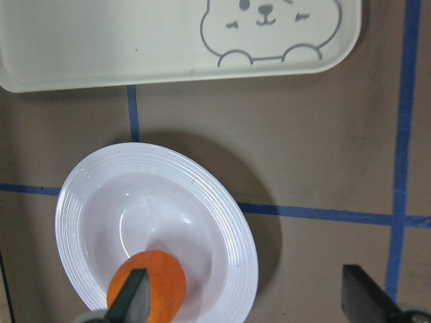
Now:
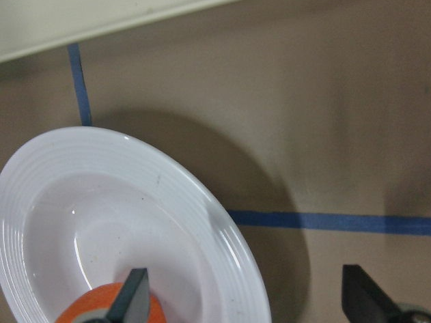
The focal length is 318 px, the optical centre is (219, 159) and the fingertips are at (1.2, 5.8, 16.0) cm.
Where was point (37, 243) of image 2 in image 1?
[92, 219]
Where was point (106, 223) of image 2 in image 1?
[144, 208]
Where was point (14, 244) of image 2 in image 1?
[75, 219]
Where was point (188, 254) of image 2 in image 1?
[202, 230]
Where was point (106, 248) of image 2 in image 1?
[141, 225]
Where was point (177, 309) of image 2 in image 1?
[192, 268]
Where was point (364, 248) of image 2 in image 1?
[316, 229]
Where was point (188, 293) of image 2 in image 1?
[200, 257]
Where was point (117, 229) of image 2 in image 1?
[151, 212]
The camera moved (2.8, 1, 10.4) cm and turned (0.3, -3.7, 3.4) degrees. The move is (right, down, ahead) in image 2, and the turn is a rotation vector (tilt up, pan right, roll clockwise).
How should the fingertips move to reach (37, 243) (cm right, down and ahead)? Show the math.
Match in image 1: (92, 219)
Lens distortion: small
Corrected for the turn = (92, 219) rotated by (-0.3, 3.7, -3.4) degrees = (119, 226)
Parallax in x = 119 − 37 = 82 px
Pixels from centre = 119 − 219 = -100 px
Depth = (focal length × move right − pixels from centre × move ahead) / parallax = (318 × 2.8 − (-100) × 10.4) / 82 = (890.4 − (-1040)) / 82 = 1930.4 / 82 = 23.5 cm
Right of the camera = (x − centre x) × depth / focal length = (37 − 219) × 23.5 / 318 = -13.4 cm
Down from the camera = (y − centre y) × depth / focal length = (243 − 159) × 23.5 / 318 = 6.2 cm
Offset = (right, down, depth) − fingertips = (-13.4, 6.2, 23.5) − (1.2, 5.8, 16.0) = (-14.6, 0.4, 7.5) cm
Between the fingers? no
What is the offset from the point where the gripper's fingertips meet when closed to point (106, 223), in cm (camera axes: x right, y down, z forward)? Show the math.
Match in image 1: (144, 208)
Lens distortion: small
Corrected for the turn = (144, 208) rotated by (-0.3, 3.7, -3.4) degrees = (168, 213)
Parallax in x = 168 − 106 = 62 px
Pixels from centre = 168 − 219 = -51 px
Depth = (focal length × move right − pixels from centre × move ahead) / parallax = (318 × 2.8 − (-51) × 10.4) / 62 = (890.4 − (-530.4)) / 62 = 1420.8 / 62 = 22.9 cm
Right of the camera = (x − centre x) × depth / focal length = (106 − 219) × 22.9 / 318 = -8.1 cm
Down from the camera = (y − centre y) × depth / focal length = (223 − 159) × 22.9 / 318 = 4.6 cm
Offset = (right, down, depth) − fingertips = (-8.1, 4.6, 22.9) − (1.2, 5.8, 16.0) = (-9.3, -1.2, 6.9) cm
Between the fingers? no
